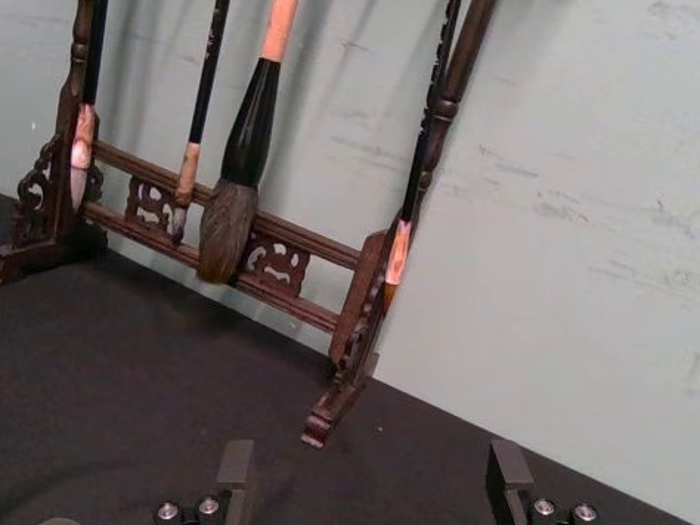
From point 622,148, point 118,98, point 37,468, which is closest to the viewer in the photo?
point 37,468

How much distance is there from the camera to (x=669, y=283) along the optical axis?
1.110 feet

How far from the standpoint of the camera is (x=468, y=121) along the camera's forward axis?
1.182ft

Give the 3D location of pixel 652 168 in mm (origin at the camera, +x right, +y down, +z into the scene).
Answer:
(170, -53, 328)

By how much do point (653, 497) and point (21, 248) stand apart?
0.458 metres

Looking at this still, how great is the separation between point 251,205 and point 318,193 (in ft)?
0.239

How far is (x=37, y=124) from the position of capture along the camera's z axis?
0.504m

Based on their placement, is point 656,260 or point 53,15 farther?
point 53,15

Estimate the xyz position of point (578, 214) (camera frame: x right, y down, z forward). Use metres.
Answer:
(0.136, -0.029, 0.348)

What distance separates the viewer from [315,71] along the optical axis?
0.391 metres

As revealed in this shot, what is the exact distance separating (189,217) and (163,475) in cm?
19.8

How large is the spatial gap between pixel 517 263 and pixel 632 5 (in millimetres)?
156

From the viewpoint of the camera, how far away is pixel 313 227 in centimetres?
41.8

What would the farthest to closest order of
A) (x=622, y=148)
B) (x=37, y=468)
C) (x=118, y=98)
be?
(x=118, y=98)
(x=622, y=148)
(x=37, y=468)

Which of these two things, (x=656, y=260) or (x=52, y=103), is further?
(x=52, y=103)

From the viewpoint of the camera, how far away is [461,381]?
40.3cm

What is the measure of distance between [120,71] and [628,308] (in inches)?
15.89

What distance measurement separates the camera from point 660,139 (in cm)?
32.3

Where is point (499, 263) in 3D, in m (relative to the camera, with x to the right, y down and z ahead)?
(0.096, 0.001, 0.373)

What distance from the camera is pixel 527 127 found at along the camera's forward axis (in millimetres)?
348

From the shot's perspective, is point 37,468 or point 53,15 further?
point 53,15

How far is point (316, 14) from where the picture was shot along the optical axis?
1.251 feet

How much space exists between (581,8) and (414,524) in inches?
11.63
